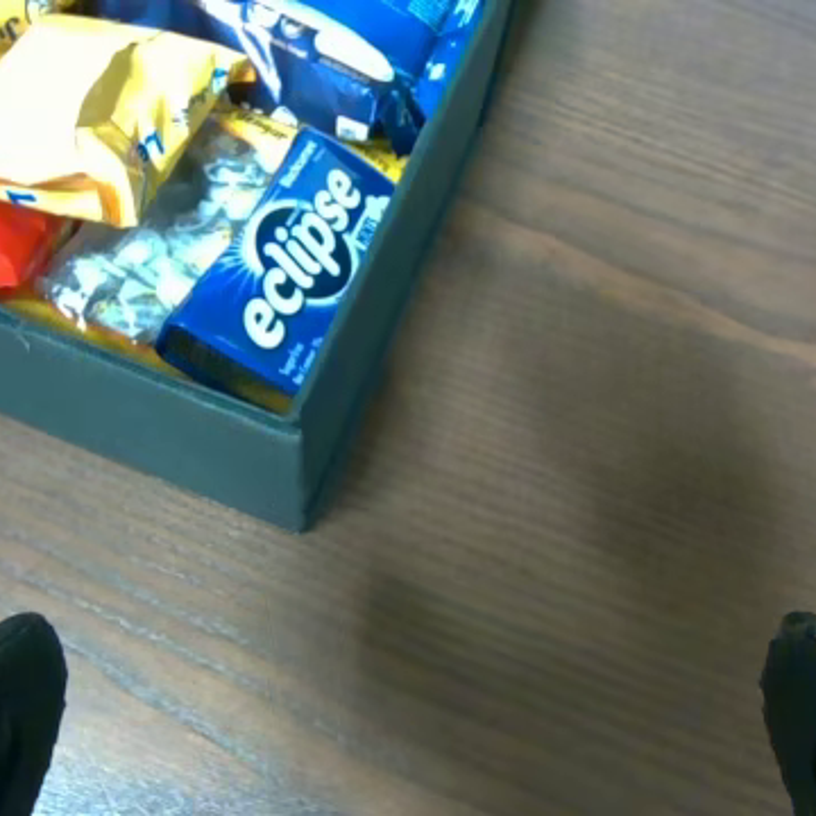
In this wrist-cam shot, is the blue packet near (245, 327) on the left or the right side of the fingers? For the blue packet near (245, 327), it's left.
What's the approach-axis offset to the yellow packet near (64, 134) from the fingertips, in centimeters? 10.9 centimeters forward.
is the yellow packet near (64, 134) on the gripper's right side No.
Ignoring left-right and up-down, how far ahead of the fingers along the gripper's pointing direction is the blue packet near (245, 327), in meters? It's 0.091 meters.
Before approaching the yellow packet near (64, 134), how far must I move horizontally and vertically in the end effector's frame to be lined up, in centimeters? Shift 8.0 centimeters left and 5.8 centimeters up.
